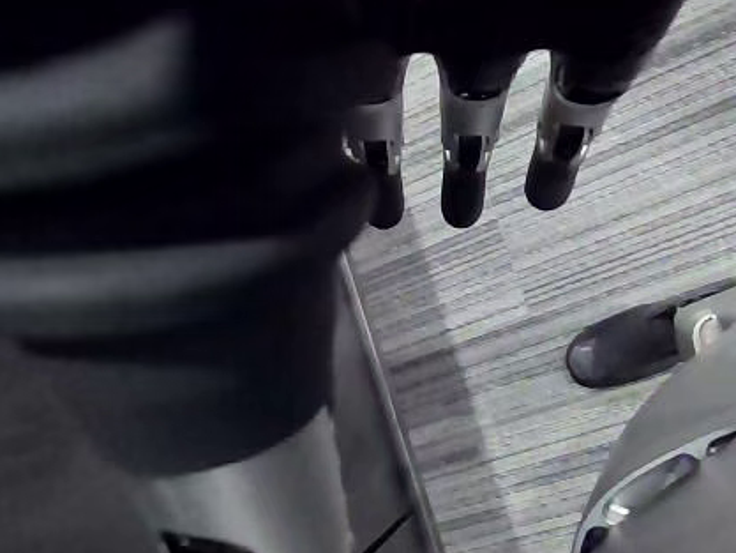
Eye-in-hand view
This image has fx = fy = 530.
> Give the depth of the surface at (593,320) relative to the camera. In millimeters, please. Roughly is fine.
557mm
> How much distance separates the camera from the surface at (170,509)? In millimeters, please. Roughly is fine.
65mm
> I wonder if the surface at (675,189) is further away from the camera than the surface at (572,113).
Yes
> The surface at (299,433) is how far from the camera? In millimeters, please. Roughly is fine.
69mm
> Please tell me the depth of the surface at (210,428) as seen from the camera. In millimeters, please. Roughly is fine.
61mm
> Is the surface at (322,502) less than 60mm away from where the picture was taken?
No
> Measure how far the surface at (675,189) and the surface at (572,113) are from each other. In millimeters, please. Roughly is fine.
499mm
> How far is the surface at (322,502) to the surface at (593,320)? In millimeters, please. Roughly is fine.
542mm
